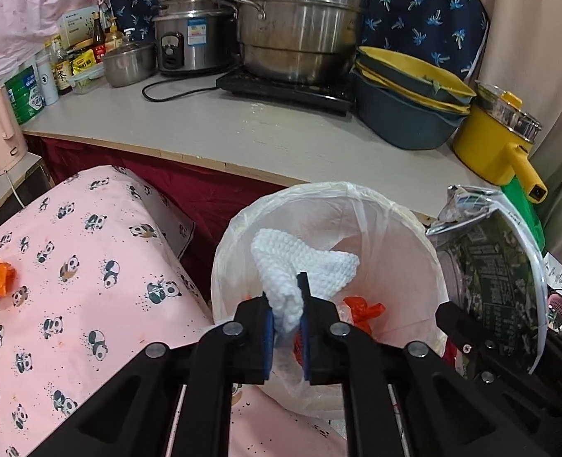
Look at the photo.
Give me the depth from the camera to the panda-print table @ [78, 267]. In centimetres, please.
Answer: Around 23.0 centimetres
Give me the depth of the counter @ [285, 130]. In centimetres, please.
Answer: Around 39.4 centimetres
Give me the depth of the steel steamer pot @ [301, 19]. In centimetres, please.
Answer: Around 32.5 centimetres
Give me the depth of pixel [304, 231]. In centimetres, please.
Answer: Around 34.3 centimetres
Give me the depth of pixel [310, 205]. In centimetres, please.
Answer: Around 30.7 centimetres
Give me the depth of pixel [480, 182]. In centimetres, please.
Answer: Around 36.7 centimetres
